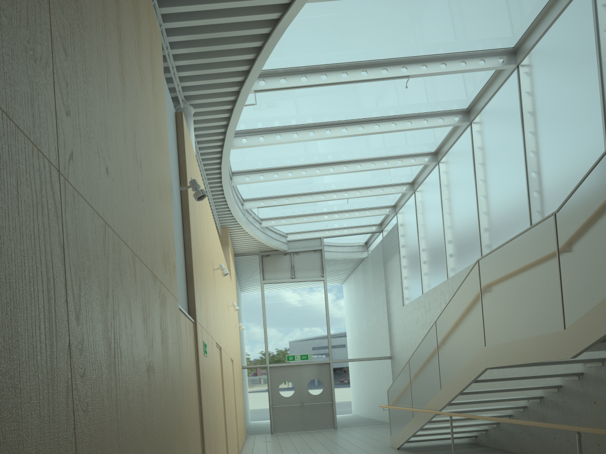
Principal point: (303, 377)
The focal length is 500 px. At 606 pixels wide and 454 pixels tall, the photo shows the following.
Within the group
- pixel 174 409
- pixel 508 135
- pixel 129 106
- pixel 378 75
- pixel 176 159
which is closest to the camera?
pixel 129 106

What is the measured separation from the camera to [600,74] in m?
5.81

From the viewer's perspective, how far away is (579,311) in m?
4.02

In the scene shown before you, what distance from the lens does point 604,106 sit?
5797 mm

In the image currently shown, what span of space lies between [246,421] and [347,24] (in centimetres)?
1108

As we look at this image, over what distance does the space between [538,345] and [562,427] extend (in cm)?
87

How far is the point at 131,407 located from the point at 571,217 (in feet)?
12.2

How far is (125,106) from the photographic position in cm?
254

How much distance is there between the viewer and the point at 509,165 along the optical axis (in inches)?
314

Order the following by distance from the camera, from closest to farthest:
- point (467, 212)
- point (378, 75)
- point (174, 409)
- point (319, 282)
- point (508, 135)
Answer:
point (174, 409) < point (378, 75) < point (508, 135) < point (467, 212) < point (319, 282)

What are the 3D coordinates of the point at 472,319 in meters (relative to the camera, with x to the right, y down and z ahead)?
(2.04, -0.70, 6.04)

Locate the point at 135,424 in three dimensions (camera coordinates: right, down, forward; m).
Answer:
(-0.77, 0.22, 2.31)

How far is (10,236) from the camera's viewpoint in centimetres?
124

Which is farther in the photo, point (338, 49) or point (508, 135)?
point (508, 135)

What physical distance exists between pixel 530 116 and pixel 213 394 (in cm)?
607

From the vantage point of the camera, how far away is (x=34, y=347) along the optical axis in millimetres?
1324

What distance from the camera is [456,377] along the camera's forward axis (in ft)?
21.7

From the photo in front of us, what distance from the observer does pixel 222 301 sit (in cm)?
867

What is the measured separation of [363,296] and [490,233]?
729 cm

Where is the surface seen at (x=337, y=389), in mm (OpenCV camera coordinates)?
(1067, 375, 15771)

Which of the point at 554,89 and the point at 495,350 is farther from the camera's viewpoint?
the point at 554,89

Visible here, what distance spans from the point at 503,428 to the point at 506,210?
143 inches

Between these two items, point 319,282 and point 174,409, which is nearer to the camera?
point 174,409
